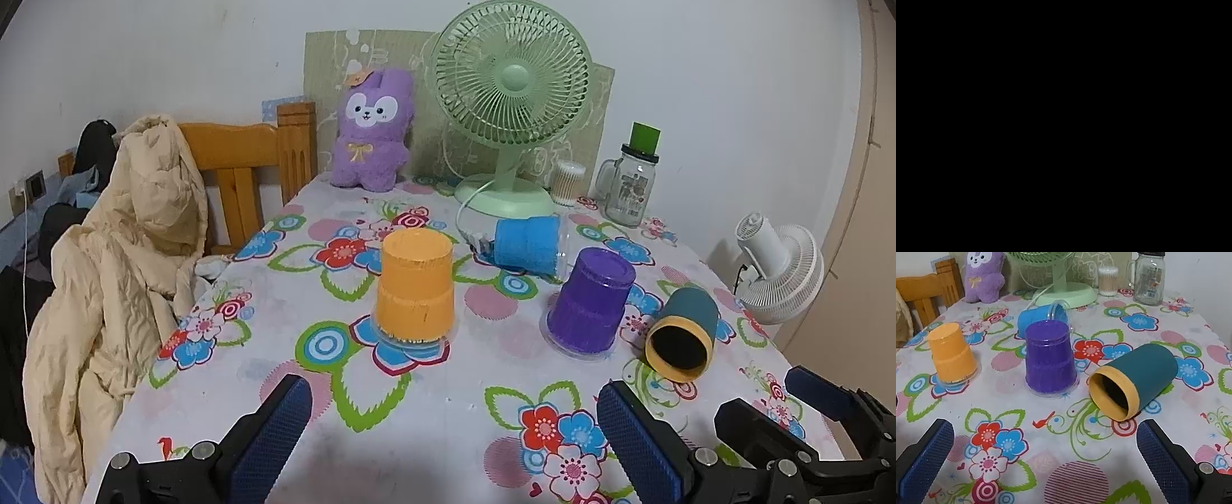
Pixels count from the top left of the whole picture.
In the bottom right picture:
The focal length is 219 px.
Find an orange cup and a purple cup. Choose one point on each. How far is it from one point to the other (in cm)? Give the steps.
Orange cup: at (952, 353), depth ~ 28.8 cm
Purple cup: at (1050, 357), depth ~ 24.9 cm
Offset in the image plane ~ 13.7 cm
Depth offset = 28.8 - 24.9 = 3.9 cm
Total distance = sqrt(offset in the image plane**2 + depth offset**2) = sqrt(13.7**2 + 3.9**2) = 14.2 cm
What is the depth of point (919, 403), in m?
0.285
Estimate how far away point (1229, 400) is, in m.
0.218
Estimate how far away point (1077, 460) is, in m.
0.197
